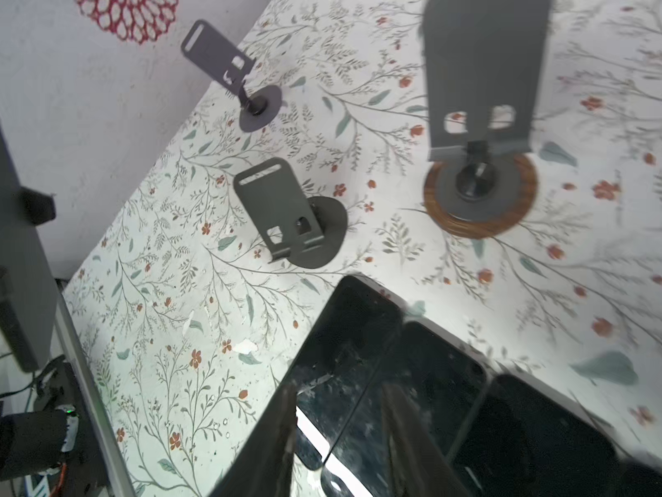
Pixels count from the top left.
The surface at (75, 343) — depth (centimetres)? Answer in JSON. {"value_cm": 43.4}
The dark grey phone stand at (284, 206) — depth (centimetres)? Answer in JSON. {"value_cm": 25.1}
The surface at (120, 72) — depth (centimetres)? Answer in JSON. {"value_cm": 49.8}
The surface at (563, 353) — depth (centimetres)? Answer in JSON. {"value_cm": 19.3}
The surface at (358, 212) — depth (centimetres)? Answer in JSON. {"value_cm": 30.3}
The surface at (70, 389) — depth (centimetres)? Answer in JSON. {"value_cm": 38.9}
